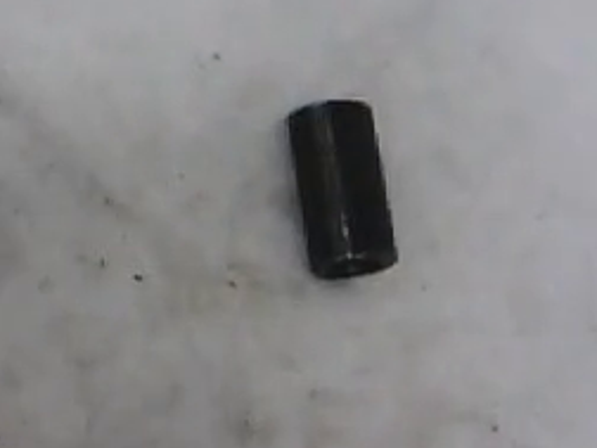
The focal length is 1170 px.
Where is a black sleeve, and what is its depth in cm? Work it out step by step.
Pixel: (342, 186)
Edges: (327, 100), (355, 276)
Apparent size = sqrt((355 - 327)**2 + (276 - 100)**2) = 178 px
Real size ~ 3.5 cm
Distance = focal length * real size / apparent size = 1170 * 3.5 / 178 = 23.0 cm
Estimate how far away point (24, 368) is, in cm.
20.4
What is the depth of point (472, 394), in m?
0.238
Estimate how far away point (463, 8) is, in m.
0.263
